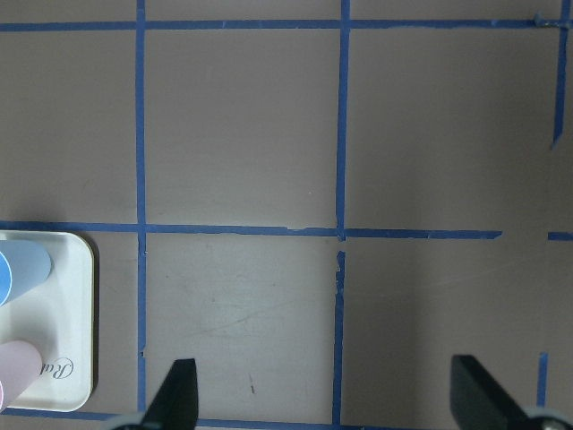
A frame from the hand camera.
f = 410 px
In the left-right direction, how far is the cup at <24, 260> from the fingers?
30.5 cm to the left

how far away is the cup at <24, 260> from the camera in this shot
about 45.6 cm

